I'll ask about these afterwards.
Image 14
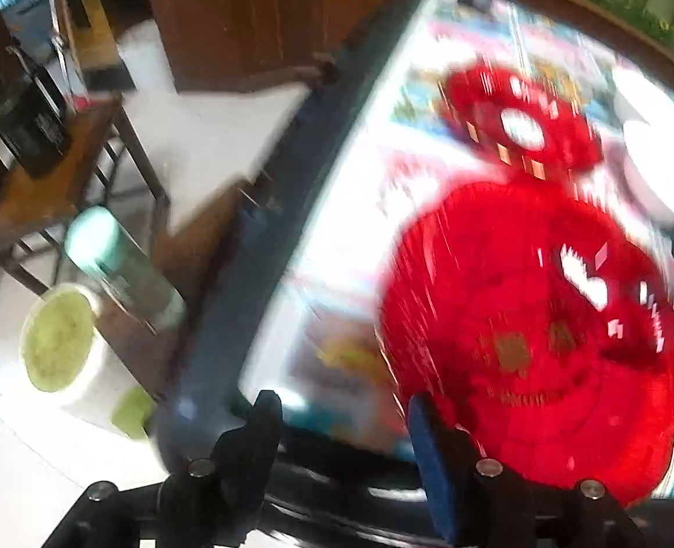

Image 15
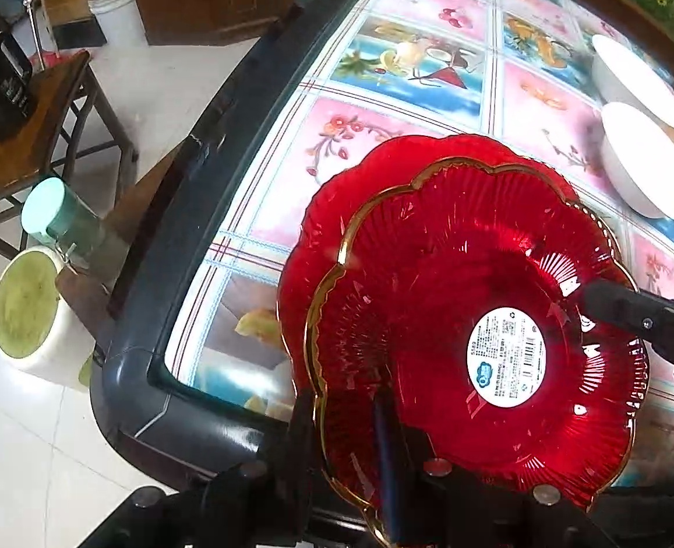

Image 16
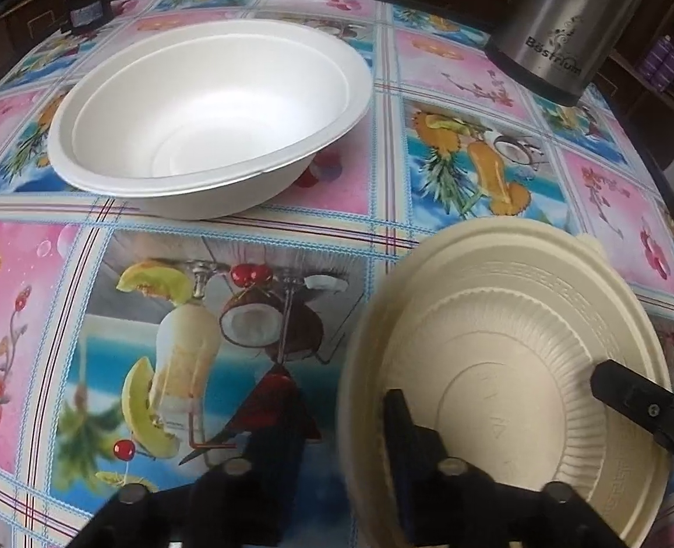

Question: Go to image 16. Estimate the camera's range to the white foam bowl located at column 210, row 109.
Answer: 0.19 meters

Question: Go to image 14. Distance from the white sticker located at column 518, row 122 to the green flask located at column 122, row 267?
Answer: 0.41 meters

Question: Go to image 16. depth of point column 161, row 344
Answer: 0.13 meters

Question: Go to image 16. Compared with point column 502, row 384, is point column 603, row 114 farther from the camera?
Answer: yes

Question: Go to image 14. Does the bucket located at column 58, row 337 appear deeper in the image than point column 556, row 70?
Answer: yes

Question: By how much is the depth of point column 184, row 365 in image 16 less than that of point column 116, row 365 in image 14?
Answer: 0.45 meters

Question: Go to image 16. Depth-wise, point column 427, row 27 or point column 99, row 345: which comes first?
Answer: point column 99, row 345

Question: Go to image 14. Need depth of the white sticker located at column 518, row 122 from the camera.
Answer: 0.28 meters

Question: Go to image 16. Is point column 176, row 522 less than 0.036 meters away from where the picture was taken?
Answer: no

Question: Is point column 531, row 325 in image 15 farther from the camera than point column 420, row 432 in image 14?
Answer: yes

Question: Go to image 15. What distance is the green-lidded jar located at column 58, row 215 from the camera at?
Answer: 0.26 meters

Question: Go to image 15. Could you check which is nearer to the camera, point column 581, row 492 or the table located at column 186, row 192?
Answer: point column 581, row 492

